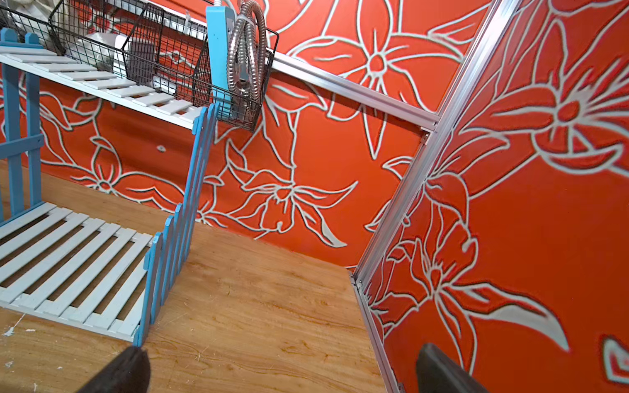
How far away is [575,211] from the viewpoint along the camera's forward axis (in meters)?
0.372

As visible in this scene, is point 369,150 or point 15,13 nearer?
point 15,13

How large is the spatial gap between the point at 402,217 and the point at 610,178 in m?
0.381

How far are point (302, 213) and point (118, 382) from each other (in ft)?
2.109

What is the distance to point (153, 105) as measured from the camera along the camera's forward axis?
0.366m

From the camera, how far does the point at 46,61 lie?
34.1 centimetres

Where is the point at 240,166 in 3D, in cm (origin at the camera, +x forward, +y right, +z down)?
(65.4, -18.2, -6.8)

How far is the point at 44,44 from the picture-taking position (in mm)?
423

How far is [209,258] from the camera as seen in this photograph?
1.857 feet

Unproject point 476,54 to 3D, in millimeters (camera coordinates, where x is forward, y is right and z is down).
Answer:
(599, 314, -261)

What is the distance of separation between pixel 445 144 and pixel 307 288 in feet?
1.366

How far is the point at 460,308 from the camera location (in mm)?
480

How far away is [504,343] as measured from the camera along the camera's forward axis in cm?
39.9

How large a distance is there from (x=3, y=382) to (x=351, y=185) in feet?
2.120

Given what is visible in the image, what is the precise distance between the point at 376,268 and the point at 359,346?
0.825 feet

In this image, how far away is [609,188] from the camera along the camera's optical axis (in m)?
0.348

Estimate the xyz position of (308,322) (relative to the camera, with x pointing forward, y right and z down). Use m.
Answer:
(0.528, -0.014, 0.223)

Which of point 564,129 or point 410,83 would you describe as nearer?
point 564,129

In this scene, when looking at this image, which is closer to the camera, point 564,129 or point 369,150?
point 564,129

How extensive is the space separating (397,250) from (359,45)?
0.432 m

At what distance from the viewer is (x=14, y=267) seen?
0.353m
